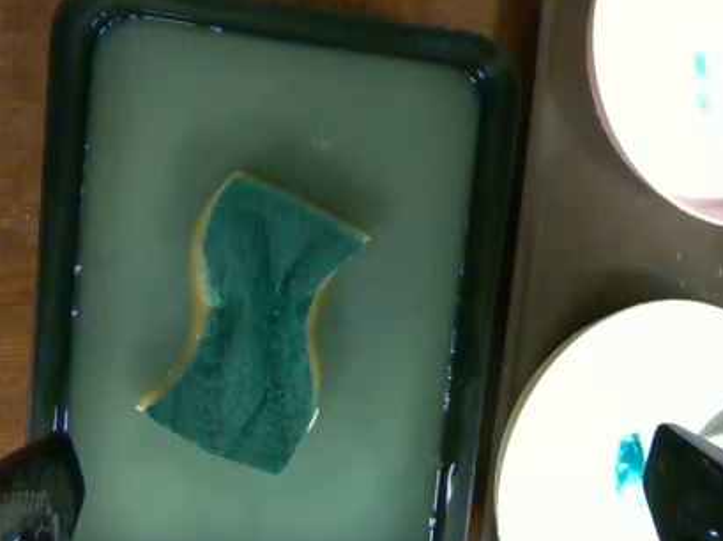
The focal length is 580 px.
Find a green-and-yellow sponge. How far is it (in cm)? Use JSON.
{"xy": [234, 398], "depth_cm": 24.8}
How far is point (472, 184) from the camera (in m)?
0.286
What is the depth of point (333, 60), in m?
0.267
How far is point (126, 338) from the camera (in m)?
0.260
